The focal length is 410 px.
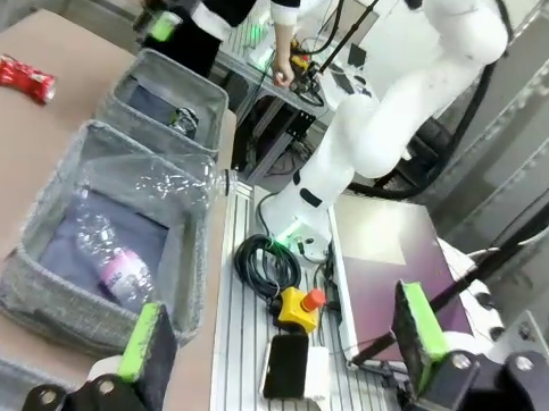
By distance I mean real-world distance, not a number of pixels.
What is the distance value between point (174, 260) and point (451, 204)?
9.042ft

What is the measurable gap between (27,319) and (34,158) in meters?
0.284

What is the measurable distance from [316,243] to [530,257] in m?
1.948

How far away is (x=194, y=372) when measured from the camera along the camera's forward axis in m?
0.499

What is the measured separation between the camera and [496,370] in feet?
0.302

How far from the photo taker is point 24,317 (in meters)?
0.383

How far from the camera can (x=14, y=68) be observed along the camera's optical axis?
59.6 centimetres

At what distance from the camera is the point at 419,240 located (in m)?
1.174

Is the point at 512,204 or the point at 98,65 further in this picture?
the point at 512,204

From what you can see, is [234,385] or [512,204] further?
[512,204]

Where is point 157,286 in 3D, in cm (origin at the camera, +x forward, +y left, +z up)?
(54.0, 15.9, -11.2)

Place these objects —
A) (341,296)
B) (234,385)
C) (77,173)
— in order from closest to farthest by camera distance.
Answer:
(77,173), (234,385), (341,296)

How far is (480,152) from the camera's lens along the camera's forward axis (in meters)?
2.815

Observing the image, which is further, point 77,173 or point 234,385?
point 234,385

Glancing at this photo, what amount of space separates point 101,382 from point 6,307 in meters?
0.392

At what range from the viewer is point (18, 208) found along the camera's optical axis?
0.488 m

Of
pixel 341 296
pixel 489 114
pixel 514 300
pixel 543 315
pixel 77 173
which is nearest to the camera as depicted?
pixel 77 173

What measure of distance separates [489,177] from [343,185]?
2.219 metres

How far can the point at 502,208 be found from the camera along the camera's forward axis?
2.485 metres

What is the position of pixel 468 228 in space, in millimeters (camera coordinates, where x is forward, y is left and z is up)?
(2694, -1374, -171)

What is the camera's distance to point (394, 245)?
1134 mm

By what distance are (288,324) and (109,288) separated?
0.453 meters

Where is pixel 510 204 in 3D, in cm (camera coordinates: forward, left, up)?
(242.9, -156.9, -0.6)
